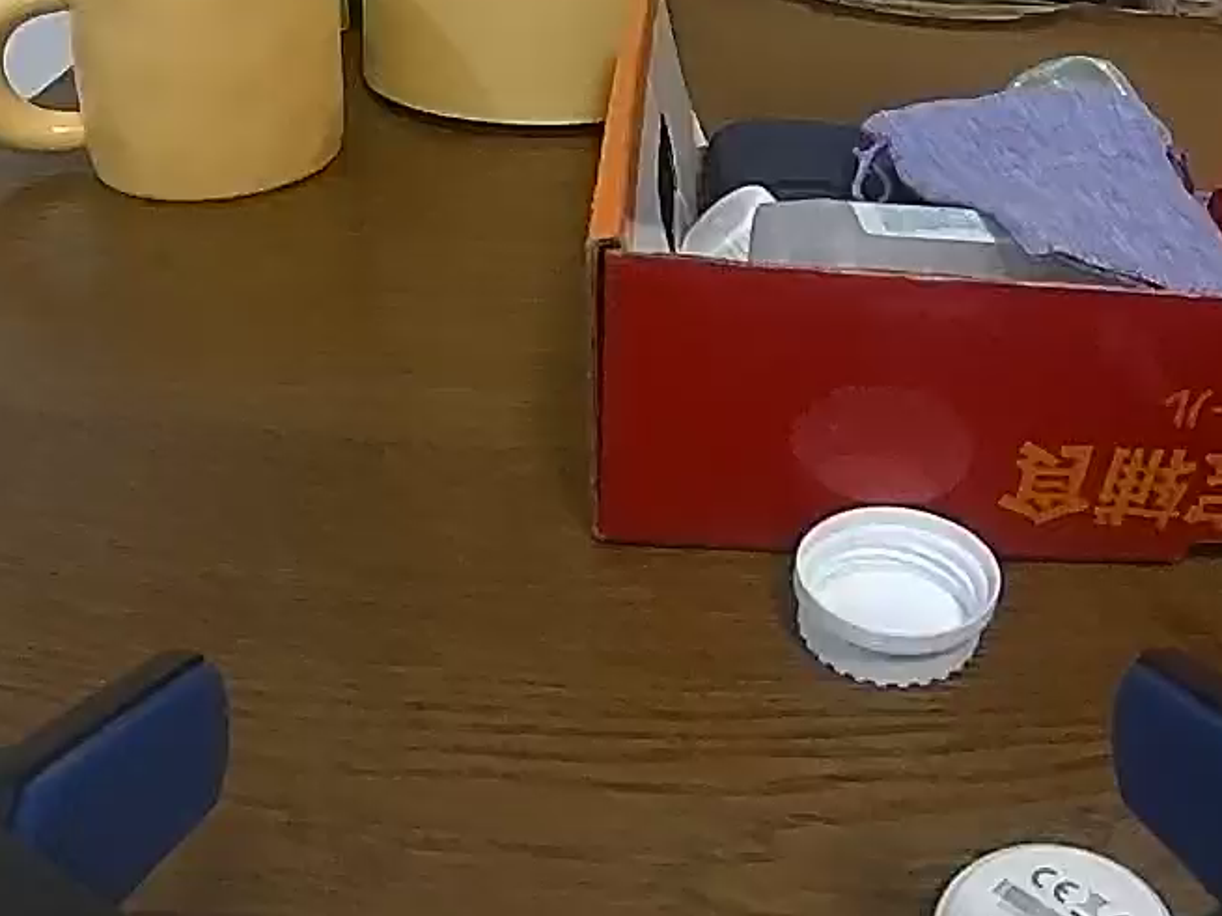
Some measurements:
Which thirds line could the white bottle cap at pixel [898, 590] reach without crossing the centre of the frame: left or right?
right
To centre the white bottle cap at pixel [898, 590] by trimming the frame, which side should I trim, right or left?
left
